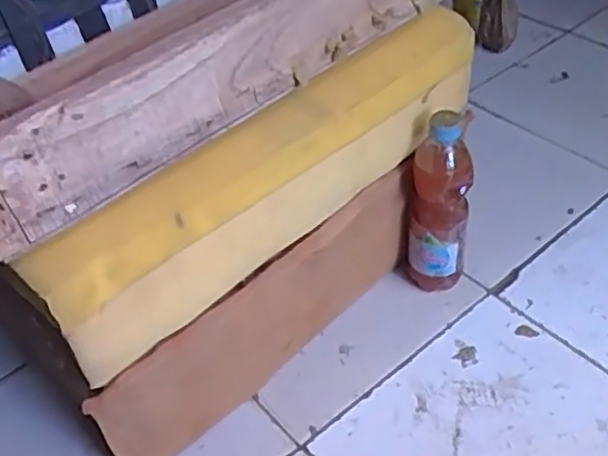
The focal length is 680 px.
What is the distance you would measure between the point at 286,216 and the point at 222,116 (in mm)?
128

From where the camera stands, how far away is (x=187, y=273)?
571 mm

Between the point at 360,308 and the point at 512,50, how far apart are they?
2.092 feet

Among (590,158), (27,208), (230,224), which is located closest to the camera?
(27,208)

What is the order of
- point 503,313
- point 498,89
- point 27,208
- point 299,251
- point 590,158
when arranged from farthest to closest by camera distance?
1. point 498,89
2. point 590,158
3. point 503,313
4. point 299,251
5. point 27,208

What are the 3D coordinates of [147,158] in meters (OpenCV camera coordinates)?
(-0.117, -0.052, 0.508)

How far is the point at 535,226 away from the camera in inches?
34.27

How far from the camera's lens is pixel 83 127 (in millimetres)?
464

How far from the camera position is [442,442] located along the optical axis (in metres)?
0.68

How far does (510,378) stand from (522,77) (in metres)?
0.61

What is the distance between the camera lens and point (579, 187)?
3.004ft

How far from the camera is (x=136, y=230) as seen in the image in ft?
1.72

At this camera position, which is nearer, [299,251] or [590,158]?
[299,251]

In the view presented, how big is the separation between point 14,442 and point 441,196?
51.7cm

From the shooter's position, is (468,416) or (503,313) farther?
(503,313)

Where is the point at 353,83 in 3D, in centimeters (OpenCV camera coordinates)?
(4.6, -13.4, 63.0)

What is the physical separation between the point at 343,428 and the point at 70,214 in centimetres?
37.3

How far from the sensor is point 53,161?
1.517ft

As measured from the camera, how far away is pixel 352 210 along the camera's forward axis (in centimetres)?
70.1

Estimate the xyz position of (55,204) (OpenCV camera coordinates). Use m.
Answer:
(-0.172, -0.016, 0.470)

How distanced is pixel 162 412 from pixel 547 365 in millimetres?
413

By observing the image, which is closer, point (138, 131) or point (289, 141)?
point (138, 131)

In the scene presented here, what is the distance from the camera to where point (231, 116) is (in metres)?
0.55
